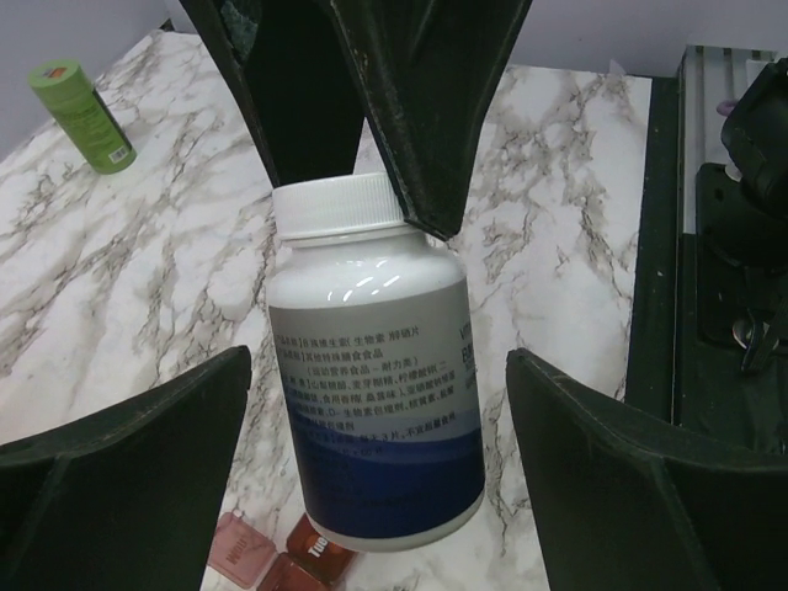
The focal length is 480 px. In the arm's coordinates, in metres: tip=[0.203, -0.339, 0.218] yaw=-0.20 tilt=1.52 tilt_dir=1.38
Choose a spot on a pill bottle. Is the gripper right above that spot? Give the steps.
Pill bottle: pixel (371, 320)
Going straight down, the gripper lands at: (376, 362)
Offset right in the image ≈ 0.006 m
Offset up in the image ≈ -0.018 m, after correcting for the viewing angle (in raw pixels, the point is above the landing spot)
Image right, in the arm's axes = (cos(yaw), sin(yaw)) = (cos(-0.20), sin(-0.20)) = (0.980, -0.199)
Image up, in the arm's axes = (-sin(yaw), cos(yaw)) = (0.199, 0.980)
Move = offset right × image right + offset up × image up = 0.006 × (0.980, -0.199) + (-0.018) × (0.199, 0.980) = (0.002, -0.019) m
Goal = tip + move = (0.203, -0.339) + (0.002, -0.019) = (0.205, -0.358) m
Distance to move = √(0.002² + (-0.019)²) = 0.019 m
Lined up (within 0.02 m)? 0.019 < 0.02, so yes
